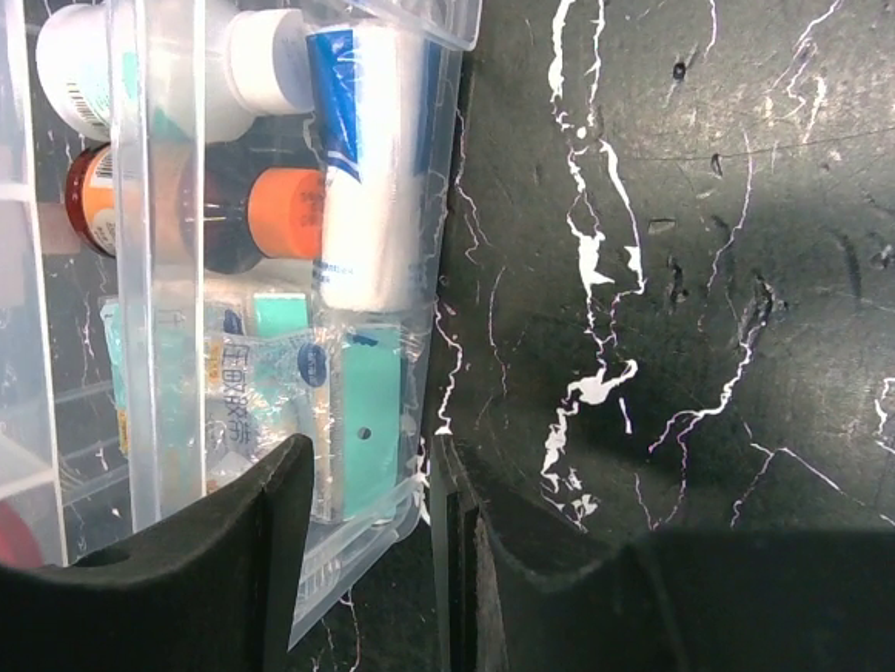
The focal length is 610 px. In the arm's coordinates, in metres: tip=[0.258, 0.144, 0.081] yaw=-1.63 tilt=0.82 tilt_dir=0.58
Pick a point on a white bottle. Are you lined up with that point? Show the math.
White bottle: at (256, 68)
Where the gripper would land if lowered vertically: (482, 383)
Error right in the picture: about -0.056 m
Error up in the picture: about 0.096 m
Picture right, in the arm's axes = (cos(yaw), sin(yaw)) = (cos(-1.63), sin(-1.63)) = (-0.059, -0.998)
Picture up, in the arm's axes = (-sin(yaw), cos(yaw)) = (0.998, -0.059)
Move = error right * picture right + error up * picture up = -0.056 * (-0.059, -0.998) + 0.096 * (0.998, -0.059) = (0.099, 0.050) m
New position = tip + move = (0.258, 0.144) + (0.099, 0.050) = (0.357, 0.194) m
Length of the move = sqrt(0.099^2 + 0.050^2) = 0.111 m
Lined up (within 0.02 m)? 0.111 >= 0.02, so no
